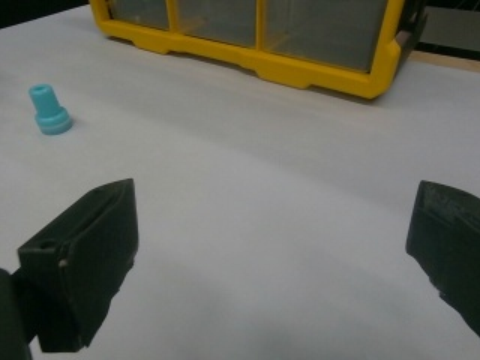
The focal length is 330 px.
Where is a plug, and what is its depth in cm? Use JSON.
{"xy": [47, 110], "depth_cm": 26.6}
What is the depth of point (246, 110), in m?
0.301
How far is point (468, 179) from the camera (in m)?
0.225
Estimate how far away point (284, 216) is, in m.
0.203
